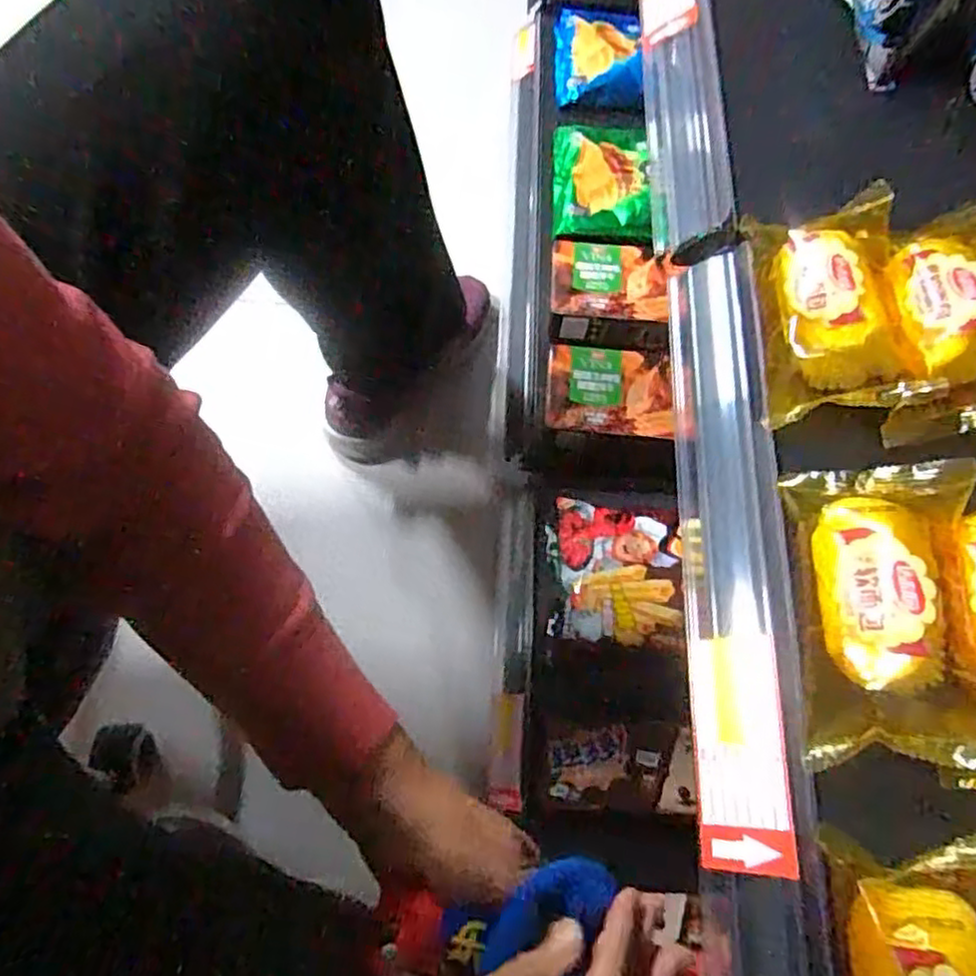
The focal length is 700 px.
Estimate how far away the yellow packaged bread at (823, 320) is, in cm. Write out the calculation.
Opposite edges: (857, 194), (889, 406)
True size ≈ 10.4 cm
Apparent size = sqrt((889 - 857)^2 + (406 - 194)^2) = 214 px
Distance from the camera = focal length * true size / apparent size = 700 * 10.4 / 214 = 34.0 cm
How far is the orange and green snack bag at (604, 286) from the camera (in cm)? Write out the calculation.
Opposite edges: (551, 276), (668, 285)
True size ≈ 12.1 cm
Apparent size = sqrt((668 - 551)^2 + (285 - 276)^2) = 117 px
Distance from the camera = focal length * true size / apparent size = 700 * 12.1 / 117 = 72.4 cm
